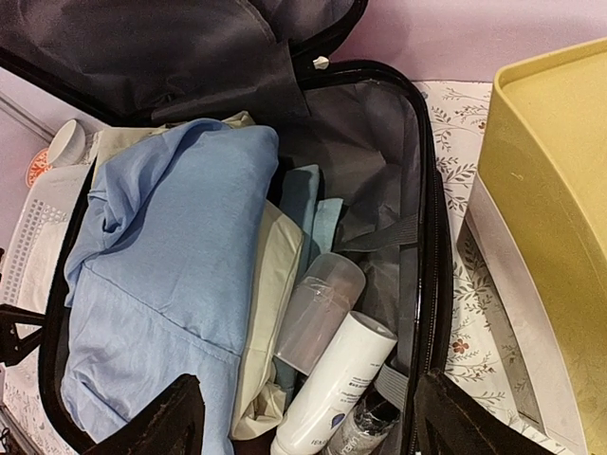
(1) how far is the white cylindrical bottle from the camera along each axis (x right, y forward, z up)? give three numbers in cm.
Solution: (4.0, 21.5, -8.4)
